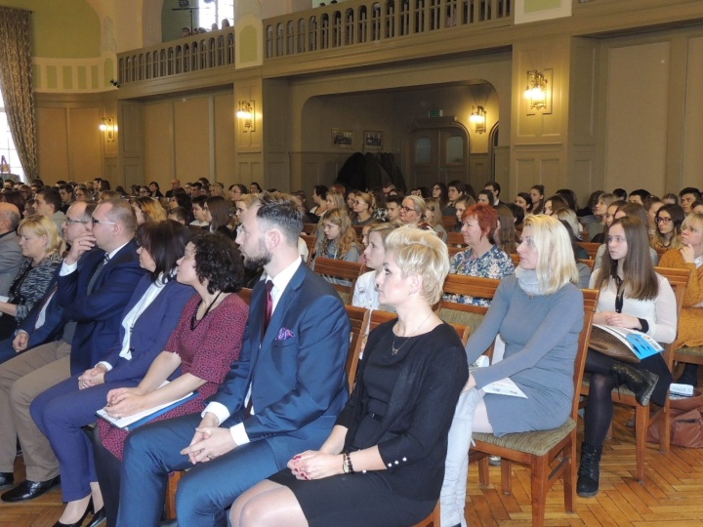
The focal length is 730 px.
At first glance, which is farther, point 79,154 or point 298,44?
point 79,154

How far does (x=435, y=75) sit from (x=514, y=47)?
157 centimetres

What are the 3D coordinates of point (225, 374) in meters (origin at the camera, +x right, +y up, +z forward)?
(-0.47, -0.41, 2.71)

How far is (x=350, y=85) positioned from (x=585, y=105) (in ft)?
13.5

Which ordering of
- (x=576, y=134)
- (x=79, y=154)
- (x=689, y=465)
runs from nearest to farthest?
1. (x=689, y=465)
2. (x=576, y=134)
3. (x=79, y=154)

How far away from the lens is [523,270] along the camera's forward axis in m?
3.01

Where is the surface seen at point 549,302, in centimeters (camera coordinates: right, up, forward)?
(79, -15, 293)

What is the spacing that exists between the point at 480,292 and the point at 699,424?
148 centimetres

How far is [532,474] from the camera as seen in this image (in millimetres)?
2740

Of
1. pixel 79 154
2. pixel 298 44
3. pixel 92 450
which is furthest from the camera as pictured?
pixel 79 154

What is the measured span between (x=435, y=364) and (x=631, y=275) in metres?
1.92

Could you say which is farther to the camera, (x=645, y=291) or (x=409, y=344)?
(x=645, y=291)

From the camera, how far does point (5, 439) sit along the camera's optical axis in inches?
133

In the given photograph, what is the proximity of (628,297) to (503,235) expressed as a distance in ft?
3.76

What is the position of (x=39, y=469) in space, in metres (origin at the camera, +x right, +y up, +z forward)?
(-1.43, -0.95, 3.30)

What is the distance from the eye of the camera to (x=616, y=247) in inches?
142

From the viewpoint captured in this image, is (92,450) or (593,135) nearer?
(92,450)

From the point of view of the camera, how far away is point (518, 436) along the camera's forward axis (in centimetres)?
276

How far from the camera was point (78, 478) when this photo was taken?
299cm

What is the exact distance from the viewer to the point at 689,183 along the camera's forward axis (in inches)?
344

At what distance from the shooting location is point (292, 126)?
1327 cm

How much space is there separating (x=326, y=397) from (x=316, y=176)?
11559mm

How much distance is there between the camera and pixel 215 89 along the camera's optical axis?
14418 mm
